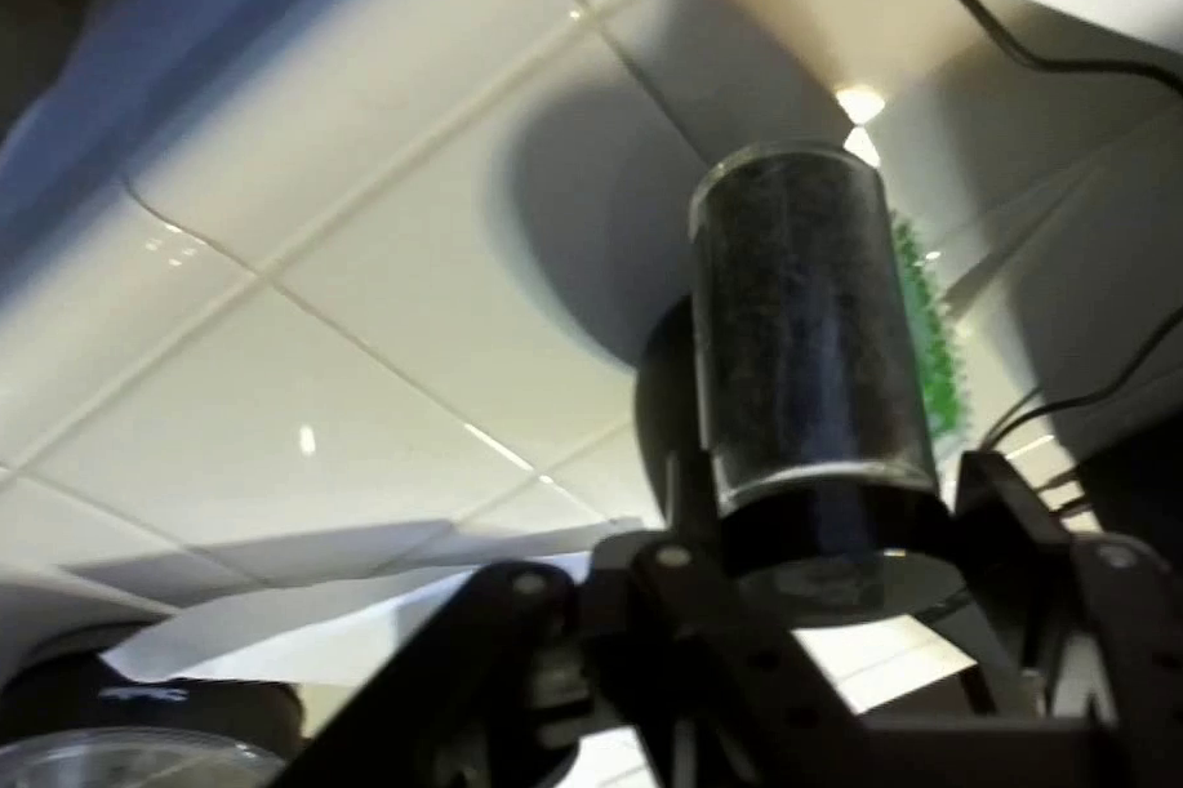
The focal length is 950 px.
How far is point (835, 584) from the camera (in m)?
0.164
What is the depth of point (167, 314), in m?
0.349
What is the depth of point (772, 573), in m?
0.159
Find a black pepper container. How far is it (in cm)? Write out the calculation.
Location: (808, 387)
Edge pixels: (696, 340), (904, 310)
Apparent size = √((904 − 696)² + (340 − 310)²) = 210 px
Real size ≈ 4.1 cm
Distance = focal length × real size ÷ apparent size = 950 × 4.1 ÷ 210 = 18.5 cm
